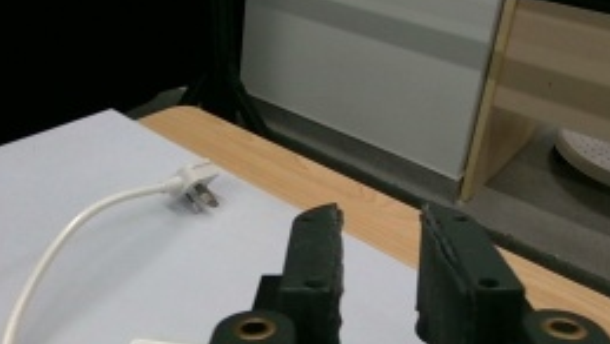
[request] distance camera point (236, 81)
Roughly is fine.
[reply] 60 in
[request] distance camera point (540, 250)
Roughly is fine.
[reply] 54 in
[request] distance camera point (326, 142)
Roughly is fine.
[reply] 70 in
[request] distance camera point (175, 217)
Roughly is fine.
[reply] 17 in
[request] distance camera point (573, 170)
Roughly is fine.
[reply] 69 in
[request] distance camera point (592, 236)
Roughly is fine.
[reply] 56 in
